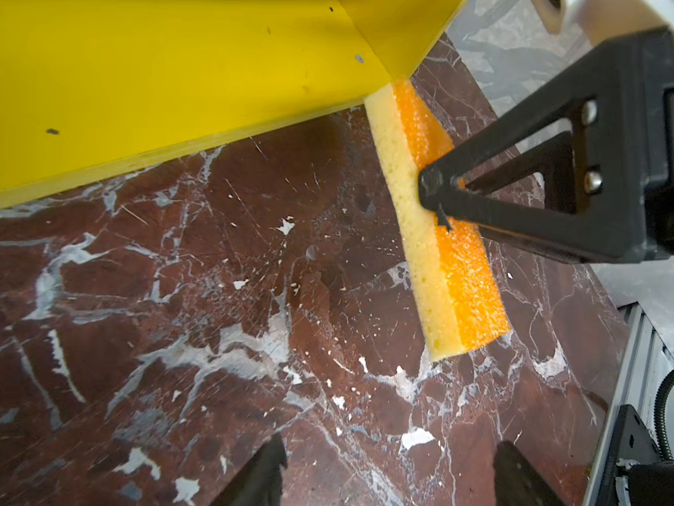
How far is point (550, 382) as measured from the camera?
0.982ft

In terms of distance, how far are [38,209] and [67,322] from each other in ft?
0.174

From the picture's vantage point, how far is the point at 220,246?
0.691ft

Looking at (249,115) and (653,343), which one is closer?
(249,115)

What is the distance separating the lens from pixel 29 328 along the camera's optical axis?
0.527 feet

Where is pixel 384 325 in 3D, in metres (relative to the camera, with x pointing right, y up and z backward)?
(0.036, -0.049, -0.240)

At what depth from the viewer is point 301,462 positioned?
0.593 feet

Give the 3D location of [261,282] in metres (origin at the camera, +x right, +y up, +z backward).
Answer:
(-0.044, -0.017, -0.212)

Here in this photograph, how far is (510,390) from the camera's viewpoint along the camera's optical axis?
0.887 feet

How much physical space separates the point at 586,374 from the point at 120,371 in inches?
16.35

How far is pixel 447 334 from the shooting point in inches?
4.99

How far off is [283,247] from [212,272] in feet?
0.151

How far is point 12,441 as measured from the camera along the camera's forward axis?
144 mm

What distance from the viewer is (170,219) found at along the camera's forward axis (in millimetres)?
205

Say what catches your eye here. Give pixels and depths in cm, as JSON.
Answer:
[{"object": "held sponge", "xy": [450, 281], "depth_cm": 13.0}]

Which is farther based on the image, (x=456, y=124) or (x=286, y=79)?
(x=456, y=124)

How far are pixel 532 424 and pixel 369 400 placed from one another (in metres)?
0.167

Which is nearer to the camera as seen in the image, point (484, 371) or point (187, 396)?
point (187, 396)
